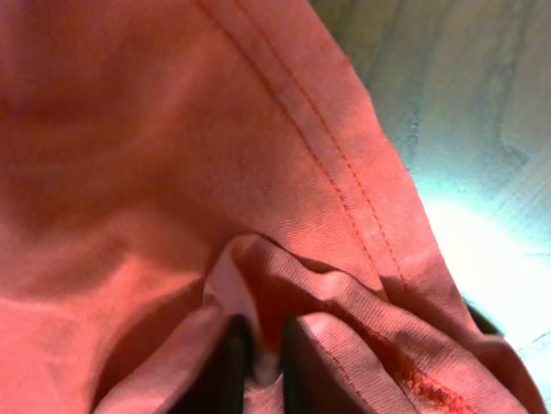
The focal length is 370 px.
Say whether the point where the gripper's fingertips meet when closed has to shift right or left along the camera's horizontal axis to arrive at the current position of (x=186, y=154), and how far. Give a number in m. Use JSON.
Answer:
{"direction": "left", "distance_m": 0.019}

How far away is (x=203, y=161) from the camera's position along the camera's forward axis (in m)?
0.095

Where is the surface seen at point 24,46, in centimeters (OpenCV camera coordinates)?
(-5.8, -3.7, 8.3)

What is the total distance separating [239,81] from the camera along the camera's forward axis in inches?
3.45

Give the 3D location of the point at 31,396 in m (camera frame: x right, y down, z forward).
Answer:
(-0.087, 0.067, 0.128)

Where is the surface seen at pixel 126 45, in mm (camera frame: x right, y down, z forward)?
(-34, -37, 84)

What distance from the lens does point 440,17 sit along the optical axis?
8.2 centimetres

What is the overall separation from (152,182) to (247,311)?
0.141 feet

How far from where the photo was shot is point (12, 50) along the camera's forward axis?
0.083 meters

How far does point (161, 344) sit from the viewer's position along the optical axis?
4.53 inches

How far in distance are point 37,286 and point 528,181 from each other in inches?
5.34

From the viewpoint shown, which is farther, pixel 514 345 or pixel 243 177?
pixel 514 345

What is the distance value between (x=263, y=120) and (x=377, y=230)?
0.135 ft

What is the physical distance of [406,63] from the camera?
0.284 feet

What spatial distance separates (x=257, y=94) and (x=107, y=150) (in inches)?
1.62

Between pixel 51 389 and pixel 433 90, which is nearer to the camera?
pixel 433 90

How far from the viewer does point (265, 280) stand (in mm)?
100

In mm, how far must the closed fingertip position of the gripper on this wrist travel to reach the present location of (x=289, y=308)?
13

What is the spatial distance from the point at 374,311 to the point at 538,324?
0.053m

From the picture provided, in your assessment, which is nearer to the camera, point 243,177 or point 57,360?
point 243,177

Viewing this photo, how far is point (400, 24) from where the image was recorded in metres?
0.083

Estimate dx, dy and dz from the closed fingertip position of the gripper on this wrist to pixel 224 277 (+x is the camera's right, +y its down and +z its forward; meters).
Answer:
(-0.010, -0.015, 0.007)

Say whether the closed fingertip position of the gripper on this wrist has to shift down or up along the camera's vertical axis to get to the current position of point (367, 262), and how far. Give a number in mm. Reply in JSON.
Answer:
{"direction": "up", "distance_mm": 19}

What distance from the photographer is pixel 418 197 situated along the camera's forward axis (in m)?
0.098

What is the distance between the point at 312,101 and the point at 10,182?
0.261 feet
